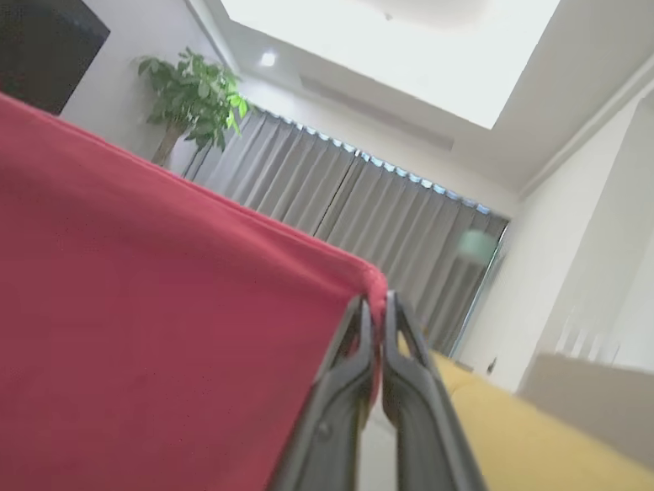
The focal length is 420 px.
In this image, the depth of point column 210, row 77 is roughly 3.24 meters.
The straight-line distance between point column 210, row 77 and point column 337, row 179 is 1.29 meters.
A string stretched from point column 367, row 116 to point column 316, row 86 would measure 0.52 meters.
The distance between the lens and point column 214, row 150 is 4.03 meters.
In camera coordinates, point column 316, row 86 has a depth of 3.78 meters.
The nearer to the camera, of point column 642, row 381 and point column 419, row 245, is point column 642, row 381.
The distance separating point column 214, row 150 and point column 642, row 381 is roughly 3.80 meters.
